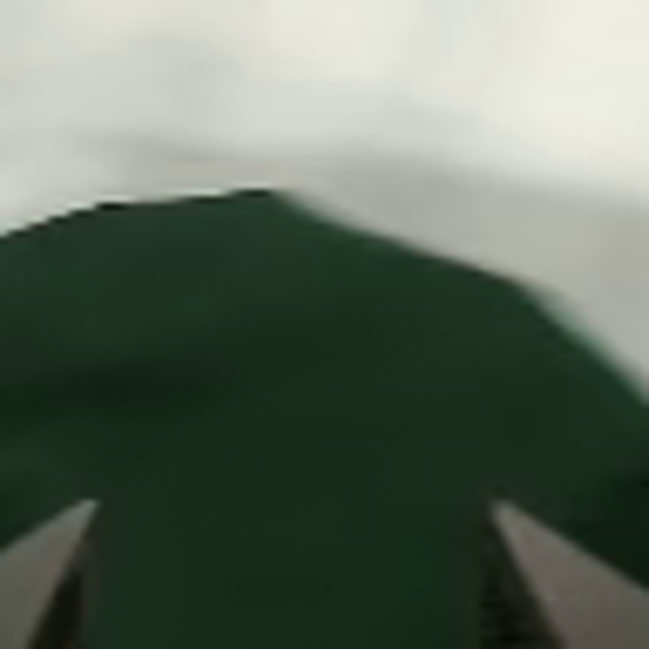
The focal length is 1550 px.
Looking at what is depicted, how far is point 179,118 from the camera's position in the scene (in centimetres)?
44.2

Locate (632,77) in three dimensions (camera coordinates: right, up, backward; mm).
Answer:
(75, 60, -376)

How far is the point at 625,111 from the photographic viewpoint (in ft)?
1.236

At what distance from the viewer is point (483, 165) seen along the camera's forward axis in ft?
1.299

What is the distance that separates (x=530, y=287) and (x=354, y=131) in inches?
2.57

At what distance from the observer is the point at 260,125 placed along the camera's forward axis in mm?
429

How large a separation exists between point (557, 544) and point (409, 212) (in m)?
0.232

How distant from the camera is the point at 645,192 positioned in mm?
375

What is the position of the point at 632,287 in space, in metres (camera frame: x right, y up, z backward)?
(0.074, 0.009, -0.376)

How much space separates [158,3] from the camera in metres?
0.444

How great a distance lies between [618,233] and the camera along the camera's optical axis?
0.377m

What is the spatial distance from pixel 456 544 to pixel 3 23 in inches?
9.27

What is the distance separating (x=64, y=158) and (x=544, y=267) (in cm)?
15.7

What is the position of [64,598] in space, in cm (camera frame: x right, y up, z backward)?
(-2.8, -3.0, -17.0)

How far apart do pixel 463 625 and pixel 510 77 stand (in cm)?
14.2

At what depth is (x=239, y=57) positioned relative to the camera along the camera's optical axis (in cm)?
43.1

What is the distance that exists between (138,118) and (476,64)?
0.108 metres

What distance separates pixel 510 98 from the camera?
0.391 meters
